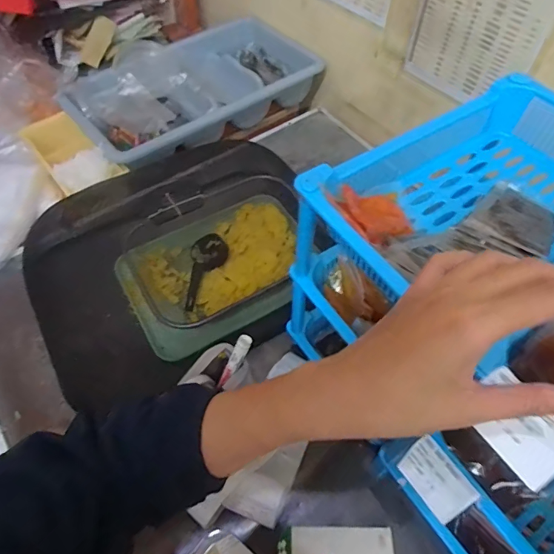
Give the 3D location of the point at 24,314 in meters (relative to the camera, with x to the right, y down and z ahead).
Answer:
(-0.367, 0.054, 0.637)

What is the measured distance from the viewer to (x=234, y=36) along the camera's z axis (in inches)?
40.29

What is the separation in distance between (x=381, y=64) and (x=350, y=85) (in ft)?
0.293

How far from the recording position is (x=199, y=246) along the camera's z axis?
0.698 m

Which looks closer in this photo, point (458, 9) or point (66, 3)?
point (458, 9)

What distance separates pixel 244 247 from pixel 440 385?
1.704 ft

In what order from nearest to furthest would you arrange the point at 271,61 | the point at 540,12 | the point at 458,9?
the point at 540,12
the point at 458,9
the point at 271,61

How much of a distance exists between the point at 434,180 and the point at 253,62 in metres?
0.738

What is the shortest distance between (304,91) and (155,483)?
0.877 m

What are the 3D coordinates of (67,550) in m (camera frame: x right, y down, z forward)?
(-0.136, 0.177, 0.284)

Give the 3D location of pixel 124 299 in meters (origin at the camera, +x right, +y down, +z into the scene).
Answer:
(-0.234, 0.034, 0.672)

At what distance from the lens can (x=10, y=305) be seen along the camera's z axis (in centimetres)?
63.3

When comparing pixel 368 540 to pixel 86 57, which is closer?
pixel 368 540

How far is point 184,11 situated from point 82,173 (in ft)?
2.299

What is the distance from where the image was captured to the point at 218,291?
2.169 feet

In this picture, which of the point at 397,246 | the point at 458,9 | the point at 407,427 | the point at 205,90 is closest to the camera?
the point at 407,427

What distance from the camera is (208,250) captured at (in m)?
0.694

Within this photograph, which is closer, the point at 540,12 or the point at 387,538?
the point at 387,538

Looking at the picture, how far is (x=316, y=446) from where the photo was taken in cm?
55.6

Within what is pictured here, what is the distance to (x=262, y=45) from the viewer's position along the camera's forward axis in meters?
1.044

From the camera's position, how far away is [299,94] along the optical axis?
96.5cm

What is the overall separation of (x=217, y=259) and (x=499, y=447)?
50.2 centimetres

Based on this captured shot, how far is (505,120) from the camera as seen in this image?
1.604 feet
